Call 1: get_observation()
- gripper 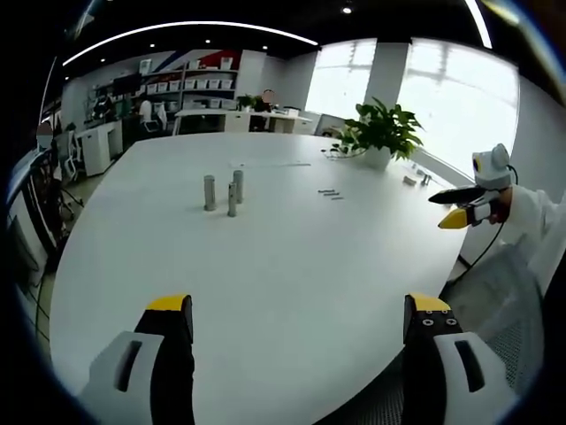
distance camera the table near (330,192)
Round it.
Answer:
49 cm
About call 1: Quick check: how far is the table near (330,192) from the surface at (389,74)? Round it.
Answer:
289 cm
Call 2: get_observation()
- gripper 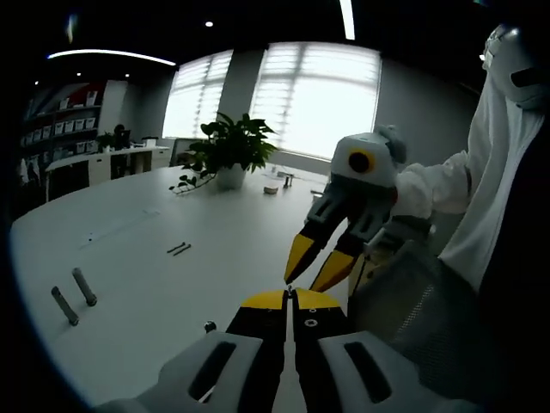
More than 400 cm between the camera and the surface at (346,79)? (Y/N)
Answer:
N
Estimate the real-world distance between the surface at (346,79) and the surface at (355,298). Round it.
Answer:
262 cm
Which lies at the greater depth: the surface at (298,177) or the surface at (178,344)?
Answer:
the surface at (298,177)
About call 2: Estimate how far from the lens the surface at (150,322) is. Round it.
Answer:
17 cm
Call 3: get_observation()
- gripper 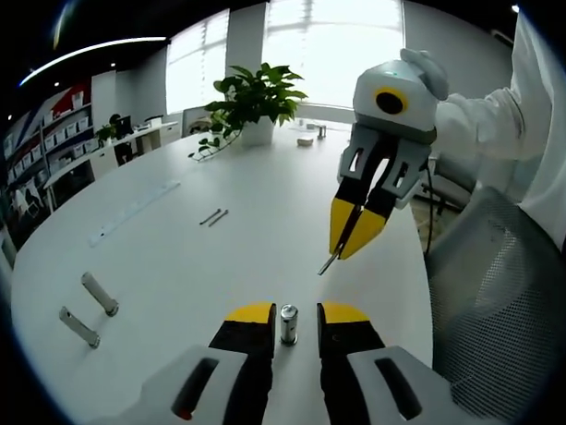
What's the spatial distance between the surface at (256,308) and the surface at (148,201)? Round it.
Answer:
45 cm
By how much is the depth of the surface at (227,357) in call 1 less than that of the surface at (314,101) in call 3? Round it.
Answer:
197 cm
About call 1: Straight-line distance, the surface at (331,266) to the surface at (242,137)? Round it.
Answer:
85 cm
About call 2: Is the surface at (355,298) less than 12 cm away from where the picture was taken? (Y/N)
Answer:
N
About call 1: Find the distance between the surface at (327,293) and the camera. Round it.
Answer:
23 cm
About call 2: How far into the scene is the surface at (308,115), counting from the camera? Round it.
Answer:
223 cm
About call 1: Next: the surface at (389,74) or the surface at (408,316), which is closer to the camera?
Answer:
the surface at (408,316)
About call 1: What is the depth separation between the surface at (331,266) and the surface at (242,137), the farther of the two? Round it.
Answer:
62 cm
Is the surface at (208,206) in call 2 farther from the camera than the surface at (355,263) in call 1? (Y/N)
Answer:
Y
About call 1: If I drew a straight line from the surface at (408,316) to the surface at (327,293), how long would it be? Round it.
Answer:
16 cm
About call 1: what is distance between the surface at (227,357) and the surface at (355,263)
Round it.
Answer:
23 cm
